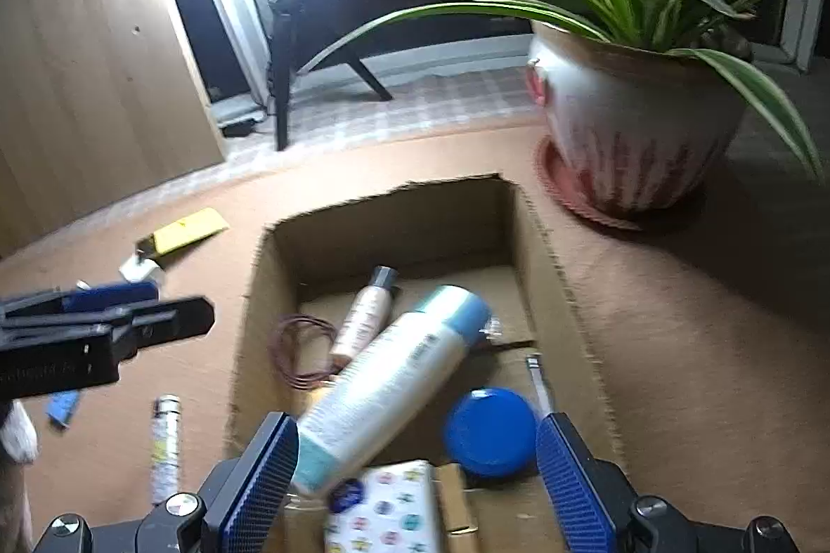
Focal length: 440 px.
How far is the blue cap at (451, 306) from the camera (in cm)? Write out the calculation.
Physical size ≈ 3.6 cm
Edge pixels: (432, 293), (482, 327)
Size in the image = √((482 − 432)² + (327 − 293)²) = 60 px
Depth = focal length × physical size ÷ size in the image = 440 × 3.6 ÷ 60 = 26.4 cm
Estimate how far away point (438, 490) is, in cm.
19.8
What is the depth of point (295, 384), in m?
0.269
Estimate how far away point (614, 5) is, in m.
0.191
